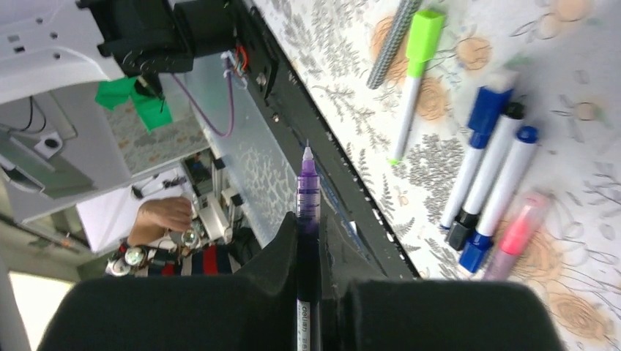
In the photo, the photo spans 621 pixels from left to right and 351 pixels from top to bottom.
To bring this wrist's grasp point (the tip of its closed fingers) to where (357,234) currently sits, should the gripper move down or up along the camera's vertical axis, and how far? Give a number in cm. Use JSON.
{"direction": "down", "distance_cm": 4.2}

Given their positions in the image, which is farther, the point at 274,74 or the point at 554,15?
the point at 274,74

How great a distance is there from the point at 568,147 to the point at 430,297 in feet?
0.508

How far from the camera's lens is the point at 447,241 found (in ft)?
0.716

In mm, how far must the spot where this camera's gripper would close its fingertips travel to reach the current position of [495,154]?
103

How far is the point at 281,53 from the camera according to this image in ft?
1.106

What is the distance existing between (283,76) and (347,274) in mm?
308

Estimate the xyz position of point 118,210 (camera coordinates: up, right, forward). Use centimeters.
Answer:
(-31.3, -196.1, 315.8)

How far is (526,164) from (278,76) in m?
0.271

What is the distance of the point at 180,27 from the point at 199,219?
2.481 feet

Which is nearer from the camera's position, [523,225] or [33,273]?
[523,225]

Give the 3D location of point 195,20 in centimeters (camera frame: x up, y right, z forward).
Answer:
(17.8, -13.2, 35.2)

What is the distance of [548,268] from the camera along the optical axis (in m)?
0.174

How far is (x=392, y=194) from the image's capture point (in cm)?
26.7

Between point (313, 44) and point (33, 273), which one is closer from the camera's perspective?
point (313, 44)

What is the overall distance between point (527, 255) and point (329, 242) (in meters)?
0.146

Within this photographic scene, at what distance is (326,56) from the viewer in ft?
0.888

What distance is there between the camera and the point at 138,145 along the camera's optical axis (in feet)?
7.001

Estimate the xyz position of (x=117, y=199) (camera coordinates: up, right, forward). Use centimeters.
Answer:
(-20.9, -195.6, 313.8)

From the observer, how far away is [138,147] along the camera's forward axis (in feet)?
7.017

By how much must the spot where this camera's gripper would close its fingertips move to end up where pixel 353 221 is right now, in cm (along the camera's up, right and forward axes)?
(-2.8, 4.4, 19.4)

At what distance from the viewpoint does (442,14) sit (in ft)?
0.550

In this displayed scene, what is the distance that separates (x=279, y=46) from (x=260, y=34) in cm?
3.3

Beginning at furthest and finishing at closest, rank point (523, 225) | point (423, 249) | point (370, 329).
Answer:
point (423, 249), point (523, 225), point (370, 329)

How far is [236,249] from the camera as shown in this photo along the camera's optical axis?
1081 mm

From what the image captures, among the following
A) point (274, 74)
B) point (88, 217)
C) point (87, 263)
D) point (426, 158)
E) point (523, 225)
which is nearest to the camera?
point (523, 225)

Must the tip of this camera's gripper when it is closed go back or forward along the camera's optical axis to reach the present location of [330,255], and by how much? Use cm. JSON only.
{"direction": "back", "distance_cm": 5.9}
